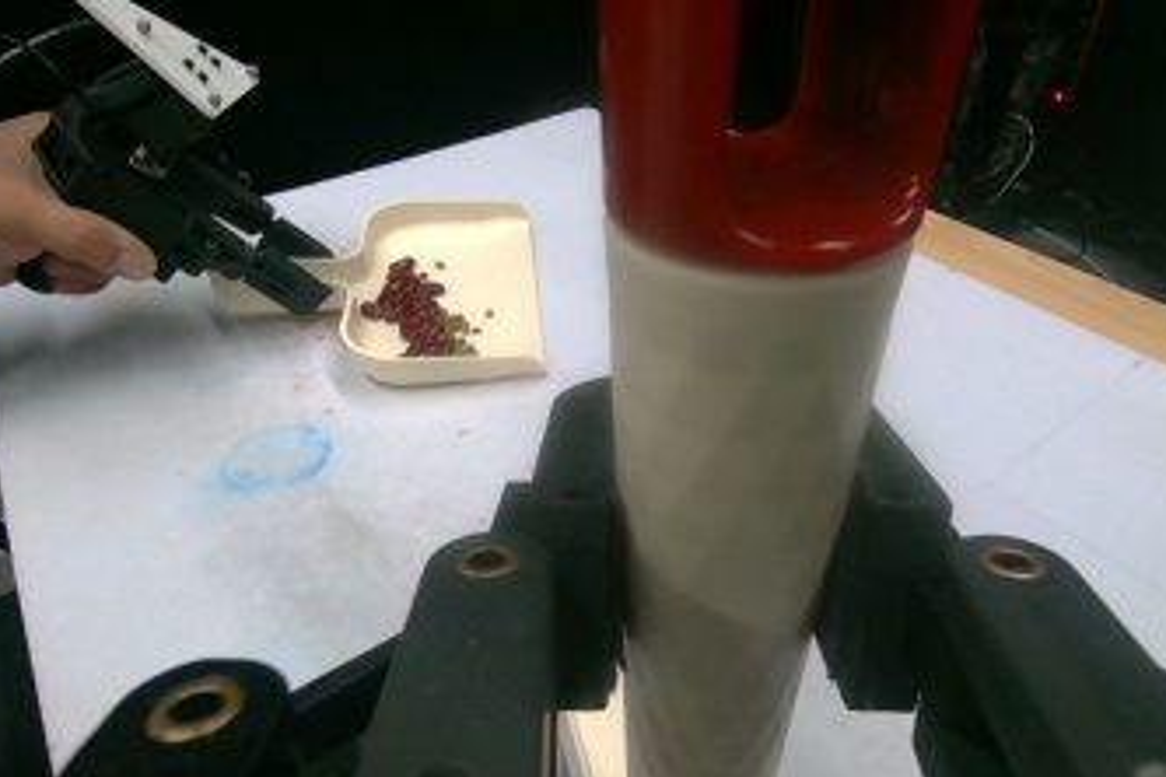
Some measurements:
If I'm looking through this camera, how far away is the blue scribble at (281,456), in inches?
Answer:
14 in
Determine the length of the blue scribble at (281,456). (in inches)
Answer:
2 in
